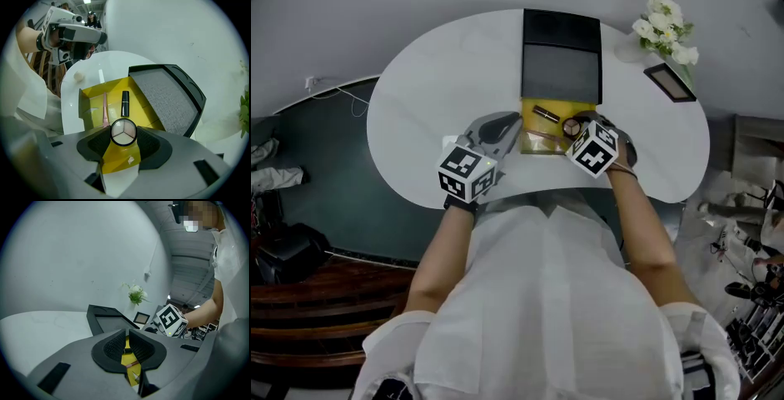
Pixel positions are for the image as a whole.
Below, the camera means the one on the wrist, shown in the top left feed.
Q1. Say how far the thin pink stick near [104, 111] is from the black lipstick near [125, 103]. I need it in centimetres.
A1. 6.0 centimeters

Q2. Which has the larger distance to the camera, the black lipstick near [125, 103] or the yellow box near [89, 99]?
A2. the yellow box

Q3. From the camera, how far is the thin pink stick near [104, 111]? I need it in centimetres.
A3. 15.0 centimeters

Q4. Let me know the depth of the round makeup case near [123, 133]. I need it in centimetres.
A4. 9.7 centimeters

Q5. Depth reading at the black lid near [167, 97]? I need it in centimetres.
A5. 11.9 centimeters

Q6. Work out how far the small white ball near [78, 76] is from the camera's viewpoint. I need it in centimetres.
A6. 20.6 centimeters

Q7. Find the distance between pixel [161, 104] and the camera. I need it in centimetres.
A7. 10.9 centimeters

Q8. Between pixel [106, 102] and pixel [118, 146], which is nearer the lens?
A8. pixel [118, 146]

